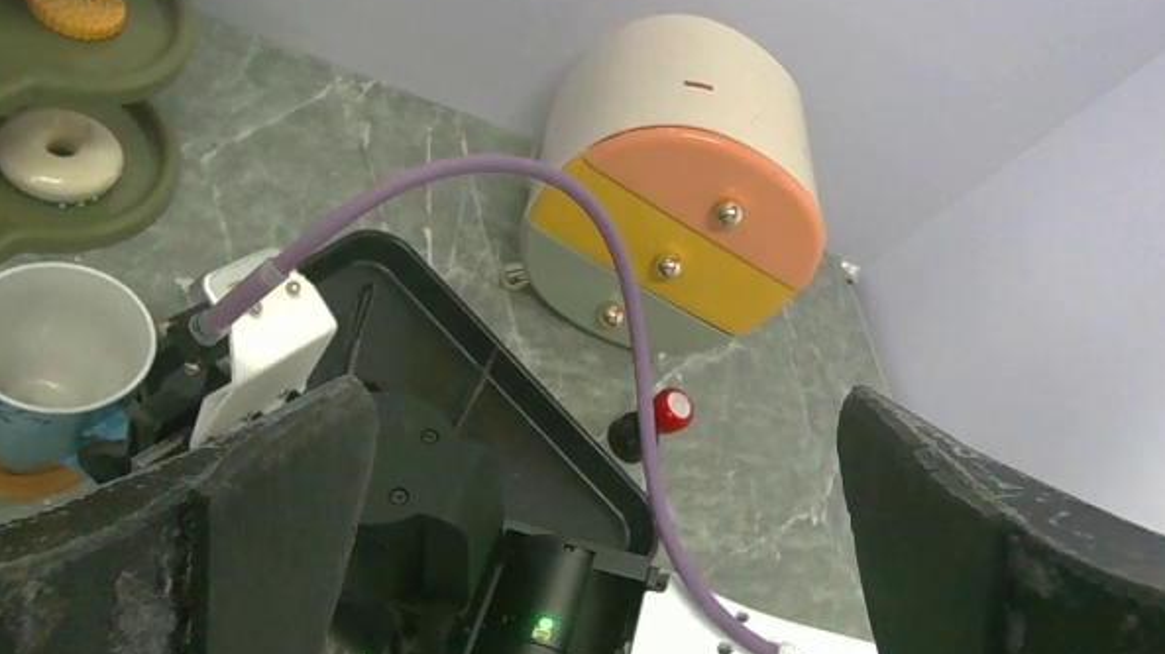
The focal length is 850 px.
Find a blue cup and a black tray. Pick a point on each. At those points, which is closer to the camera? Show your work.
Blue cup: at (54, 332), depth ≈ 43.8 cm
Black tray: at (417, 344), depth ≈ 66.0 cm
Comparison: 43.8 < 66.0
Closer: blue cup
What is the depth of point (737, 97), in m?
0.65
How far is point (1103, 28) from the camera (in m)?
0.88
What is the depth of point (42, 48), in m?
0.45
